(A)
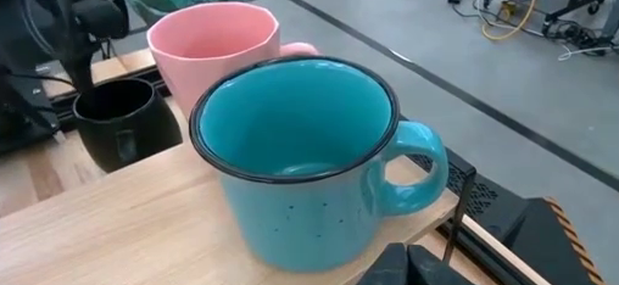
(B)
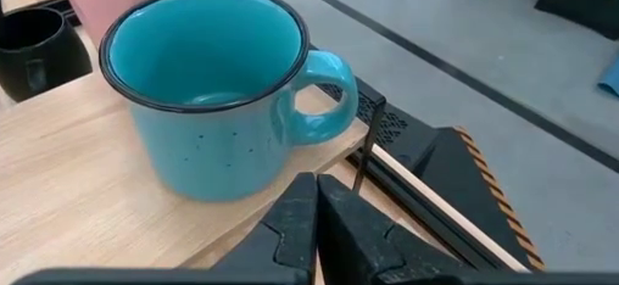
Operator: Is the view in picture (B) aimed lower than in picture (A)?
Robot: yes
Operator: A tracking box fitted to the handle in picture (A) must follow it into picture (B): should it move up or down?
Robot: up
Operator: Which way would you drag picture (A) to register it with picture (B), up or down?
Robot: up
